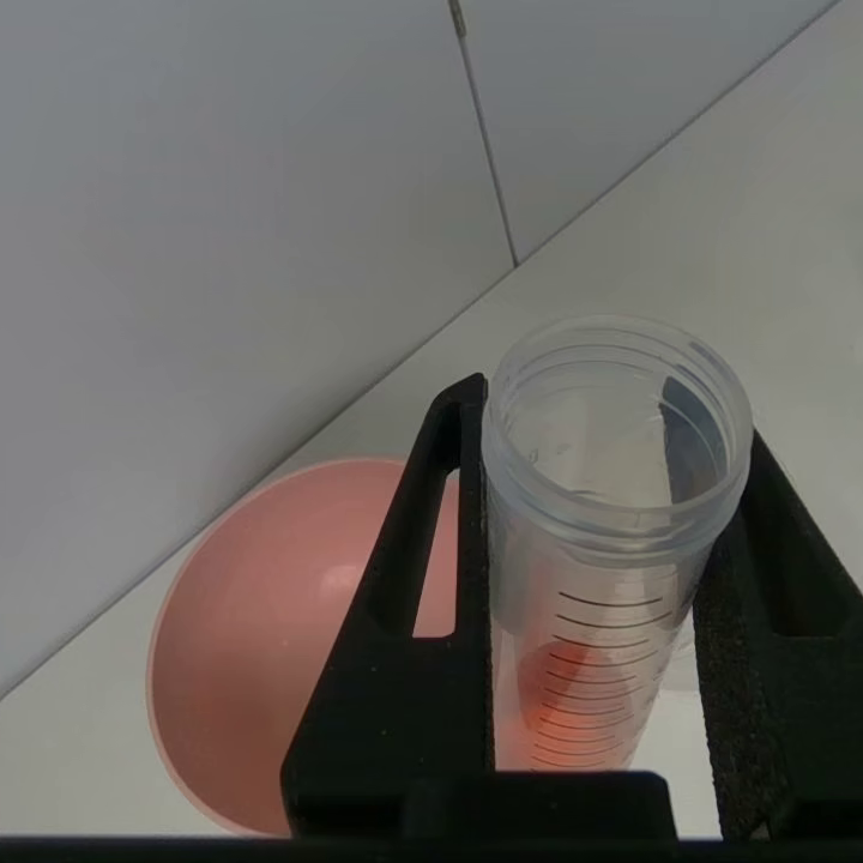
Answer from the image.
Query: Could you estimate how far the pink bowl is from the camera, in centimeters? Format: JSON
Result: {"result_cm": 34.3}
